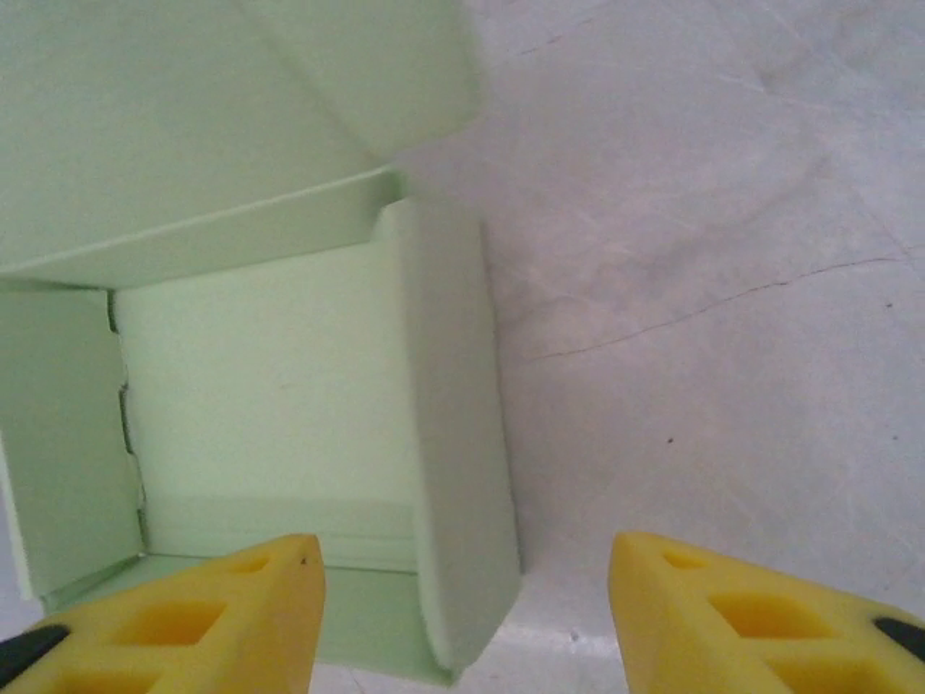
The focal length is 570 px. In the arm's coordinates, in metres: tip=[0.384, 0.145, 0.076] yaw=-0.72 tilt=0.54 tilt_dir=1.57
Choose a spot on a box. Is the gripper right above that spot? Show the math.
Box: at (249, 324)
Spot straight below the gripper: (548, 467)
Error right in the image ≈ -0.099 m
Error up in the image ≈ 0.038 m
Image right, in the arm's axes = (cos(yaw), sin(yaw)) = (cos(-0.72), sin(-0.72)) = (0.752, -0.659)
Image up, in the arm's axes = (-sin(yaw), cos(yaw)) = (0.659, 0.752)
Move = error right × image right + error up × image up = -0.099 × (0.752, -0.659) + 0.038 × (0.659, 0.752) = (-0.049, 0.094) m
Goal = tip + move = (0.384, 0.145) + (-0.049, 0.094) = (0.335, 0.239) m
Distance to move = √((-0.049)² + 0.094²) = 0.106 m
Lined up (within 0.02 m)? 0.106 ≥ 0.02, so no
